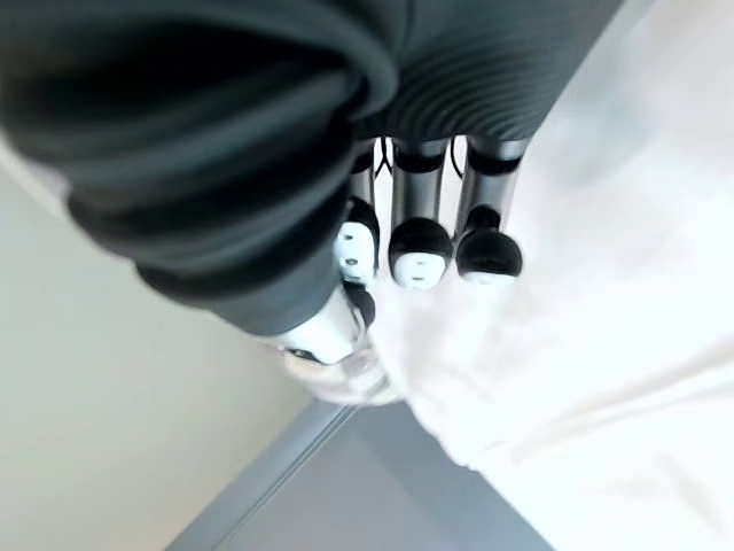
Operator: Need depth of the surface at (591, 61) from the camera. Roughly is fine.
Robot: 0.13 metres.
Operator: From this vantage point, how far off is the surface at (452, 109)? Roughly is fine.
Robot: 0.07 metres.
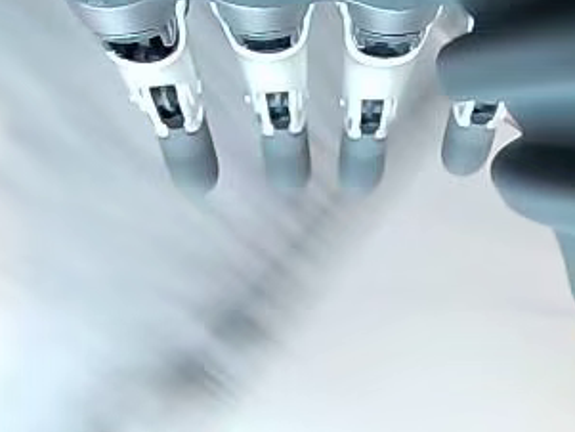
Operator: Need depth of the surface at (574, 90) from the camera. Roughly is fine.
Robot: 0.06 metres.
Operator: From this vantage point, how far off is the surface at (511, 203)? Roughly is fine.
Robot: 0.07 metres.
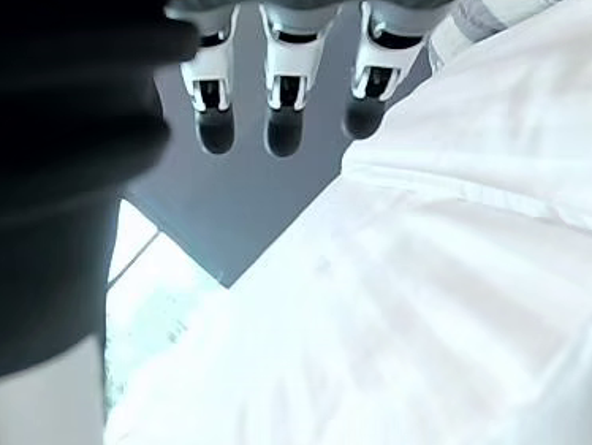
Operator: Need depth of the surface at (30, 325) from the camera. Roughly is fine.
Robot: 0.06 metres.
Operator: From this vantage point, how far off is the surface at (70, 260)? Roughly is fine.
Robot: 0.06 metres.
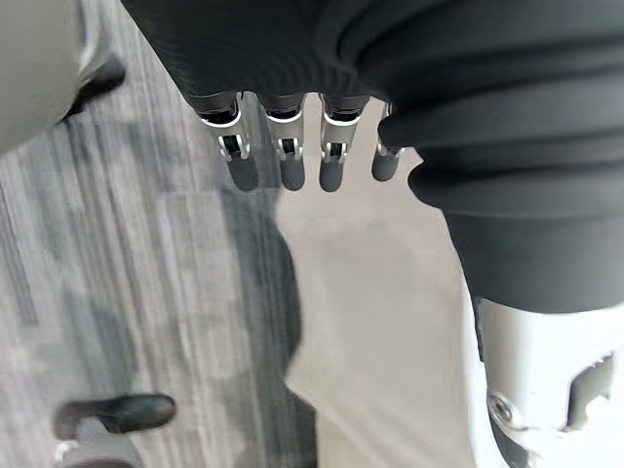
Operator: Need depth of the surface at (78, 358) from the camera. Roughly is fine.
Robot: 0.50 metres.
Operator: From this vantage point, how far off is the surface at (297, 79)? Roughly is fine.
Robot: 0.08 metres.
